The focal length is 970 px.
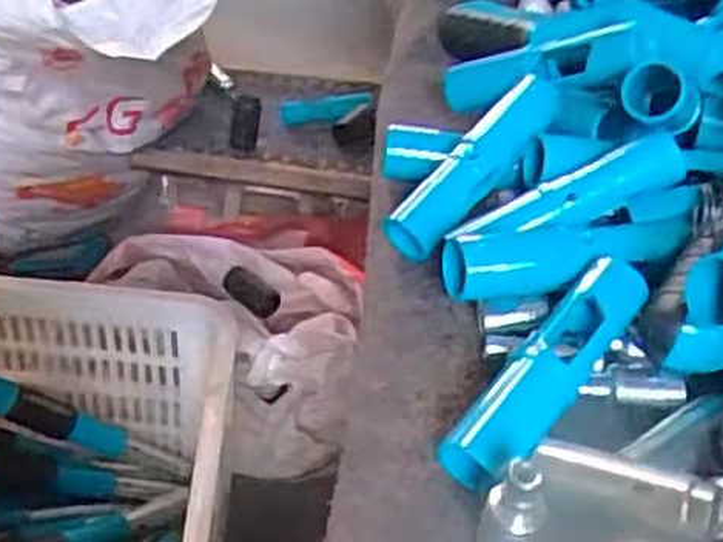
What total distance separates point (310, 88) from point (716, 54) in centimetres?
89.5

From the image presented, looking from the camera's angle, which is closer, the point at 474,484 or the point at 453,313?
the point at 474,484

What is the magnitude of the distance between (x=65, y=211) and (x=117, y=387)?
1.365ft

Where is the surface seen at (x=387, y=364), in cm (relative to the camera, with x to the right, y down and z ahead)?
(1.2, 4.4, 45.8)

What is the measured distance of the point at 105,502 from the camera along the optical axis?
0.902m

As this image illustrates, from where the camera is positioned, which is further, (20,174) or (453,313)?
(20,174)

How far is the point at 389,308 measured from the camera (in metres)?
0.491

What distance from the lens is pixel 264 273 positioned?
109.1 centimetres

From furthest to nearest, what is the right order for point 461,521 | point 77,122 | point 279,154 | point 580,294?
point 279,154
point 77,122
point 580,294
point 461,521

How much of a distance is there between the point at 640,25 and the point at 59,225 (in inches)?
37.47

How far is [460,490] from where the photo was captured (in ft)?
1.309

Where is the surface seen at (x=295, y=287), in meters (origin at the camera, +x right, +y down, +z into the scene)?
(-0.073, 0.018, 1.066)

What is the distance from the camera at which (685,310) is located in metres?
0.421

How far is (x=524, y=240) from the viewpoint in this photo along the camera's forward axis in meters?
0.477

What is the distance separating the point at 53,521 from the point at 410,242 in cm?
53.1

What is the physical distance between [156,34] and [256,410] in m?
0.392

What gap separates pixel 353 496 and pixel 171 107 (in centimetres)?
85.7

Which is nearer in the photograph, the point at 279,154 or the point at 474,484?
the point at 474,484

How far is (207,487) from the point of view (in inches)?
27.55

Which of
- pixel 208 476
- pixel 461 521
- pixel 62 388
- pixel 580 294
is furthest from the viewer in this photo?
pixel 62 388

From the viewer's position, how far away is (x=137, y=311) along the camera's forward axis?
2.820ft

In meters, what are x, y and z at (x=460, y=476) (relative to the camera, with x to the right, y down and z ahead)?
(0.040, 0.085, 0.399)

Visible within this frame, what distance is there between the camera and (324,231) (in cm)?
131.7
